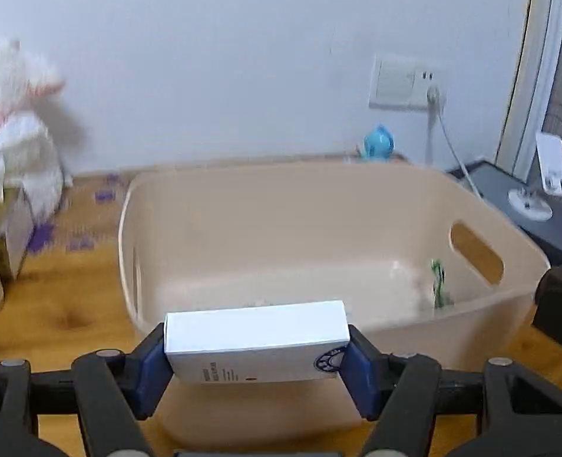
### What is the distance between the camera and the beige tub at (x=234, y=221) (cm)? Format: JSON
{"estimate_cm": 40.2}

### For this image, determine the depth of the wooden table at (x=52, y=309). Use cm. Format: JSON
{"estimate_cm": 36.6}

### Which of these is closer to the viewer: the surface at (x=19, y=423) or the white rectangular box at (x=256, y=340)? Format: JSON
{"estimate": "surface at (x=19, y=423)"}

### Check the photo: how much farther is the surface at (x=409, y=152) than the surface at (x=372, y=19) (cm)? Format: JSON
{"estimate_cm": 17.9}

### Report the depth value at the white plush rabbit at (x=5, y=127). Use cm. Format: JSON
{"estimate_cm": 41.6}

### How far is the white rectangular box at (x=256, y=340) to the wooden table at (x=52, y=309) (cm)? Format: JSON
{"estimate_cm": 31.5}

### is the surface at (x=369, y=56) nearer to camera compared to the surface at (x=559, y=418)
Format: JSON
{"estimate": false}

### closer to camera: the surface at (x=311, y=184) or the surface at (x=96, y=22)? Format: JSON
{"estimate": "surface at (x=311, y=184)"}

